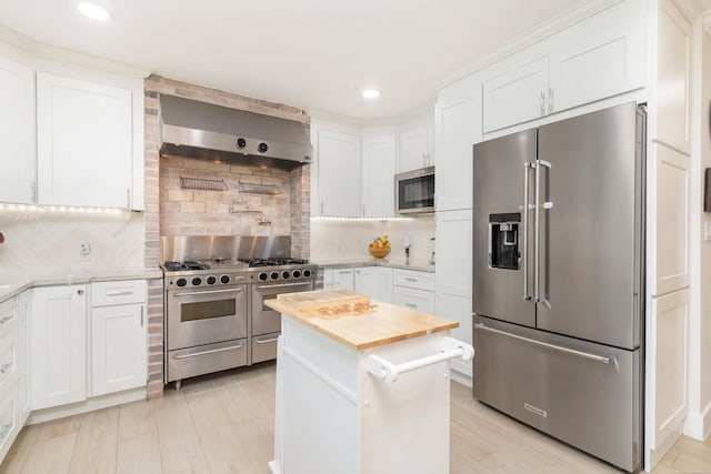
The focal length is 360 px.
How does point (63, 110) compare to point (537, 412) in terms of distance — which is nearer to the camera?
point (537, 412)

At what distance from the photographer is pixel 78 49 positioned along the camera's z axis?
8.81ft

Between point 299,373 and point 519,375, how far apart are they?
154 cm

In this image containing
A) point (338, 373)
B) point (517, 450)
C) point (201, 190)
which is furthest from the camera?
point (201, 190)

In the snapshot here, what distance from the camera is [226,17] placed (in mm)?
2297

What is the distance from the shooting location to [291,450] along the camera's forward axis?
5.74ft

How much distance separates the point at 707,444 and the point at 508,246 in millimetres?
1643

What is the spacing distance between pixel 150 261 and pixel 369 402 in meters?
2.62

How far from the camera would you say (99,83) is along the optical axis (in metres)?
2.85

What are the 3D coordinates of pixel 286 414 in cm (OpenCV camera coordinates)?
(-35, 90, 181)

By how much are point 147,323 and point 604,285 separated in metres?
3.13

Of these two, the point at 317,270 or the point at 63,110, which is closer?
the point at 63,110

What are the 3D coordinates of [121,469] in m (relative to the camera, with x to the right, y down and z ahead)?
(-1.30, 1.29, 1.98)

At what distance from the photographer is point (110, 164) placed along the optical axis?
288 cm

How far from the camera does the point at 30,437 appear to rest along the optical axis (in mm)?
2260

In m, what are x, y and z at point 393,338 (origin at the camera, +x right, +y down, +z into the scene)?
(0.14, 0.37, 1.31)

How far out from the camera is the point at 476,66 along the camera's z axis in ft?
9.32

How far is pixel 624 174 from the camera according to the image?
186cm

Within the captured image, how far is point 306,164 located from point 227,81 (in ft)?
3.63

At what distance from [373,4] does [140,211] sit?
8.16 ft

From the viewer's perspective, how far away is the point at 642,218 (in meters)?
1.88

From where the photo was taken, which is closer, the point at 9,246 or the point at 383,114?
the point at 9,246

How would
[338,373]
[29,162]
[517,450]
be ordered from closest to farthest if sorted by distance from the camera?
1. [338,373]
2. [517,450]
3. [29,162]
